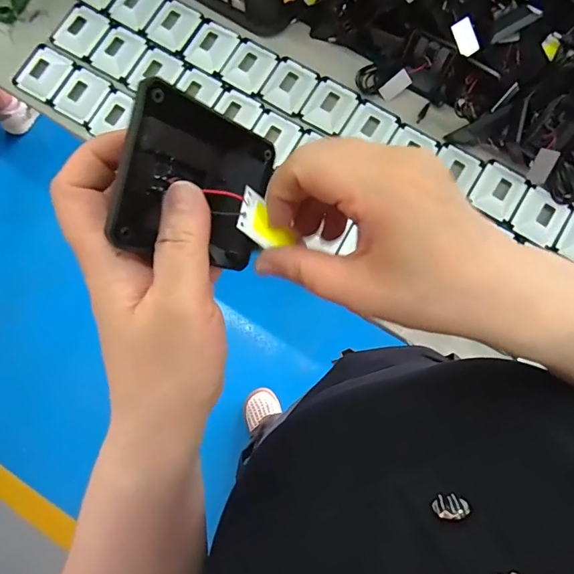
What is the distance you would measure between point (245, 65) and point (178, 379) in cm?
62.2

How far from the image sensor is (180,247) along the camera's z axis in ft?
0.561

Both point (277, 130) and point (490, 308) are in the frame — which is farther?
point (277, 130)

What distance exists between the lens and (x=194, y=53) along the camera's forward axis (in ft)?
2.174

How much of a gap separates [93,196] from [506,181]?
23.98 inches

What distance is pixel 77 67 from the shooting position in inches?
26.32

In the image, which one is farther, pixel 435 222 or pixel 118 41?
pixel 118 41

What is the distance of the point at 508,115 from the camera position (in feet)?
1.956

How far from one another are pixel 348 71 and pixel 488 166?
0.257 meters

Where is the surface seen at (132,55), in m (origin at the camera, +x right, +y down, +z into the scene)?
(-0.237, -0.355, 0.672)

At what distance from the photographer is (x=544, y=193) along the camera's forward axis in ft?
2.072

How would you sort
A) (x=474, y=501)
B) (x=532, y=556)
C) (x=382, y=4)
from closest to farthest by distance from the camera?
(x=532, y=556) < (x=474, y=501) < (x=382, y=4)

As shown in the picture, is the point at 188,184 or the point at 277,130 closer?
the point at 188,184

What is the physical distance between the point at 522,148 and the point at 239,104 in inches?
15.82

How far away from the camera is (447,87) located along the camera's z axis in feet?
2.089

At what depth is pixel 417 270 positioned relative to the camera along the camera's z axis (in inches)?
6.83

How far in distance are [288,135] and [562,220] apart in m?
0.412

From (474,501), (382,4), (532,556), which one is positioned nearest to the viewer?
(532,556)

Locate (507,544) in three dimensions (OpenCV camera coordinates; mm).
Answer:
(84, 98, 166)

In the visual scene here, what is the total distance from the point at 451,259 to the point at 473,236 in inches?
0.52

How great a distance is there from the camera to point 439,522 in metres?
0.176

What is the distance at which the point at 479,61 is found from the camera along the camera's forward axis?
0.597 m

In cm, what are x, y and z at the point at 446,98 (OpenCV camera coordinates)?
(23.5, -27.8, 64.4)
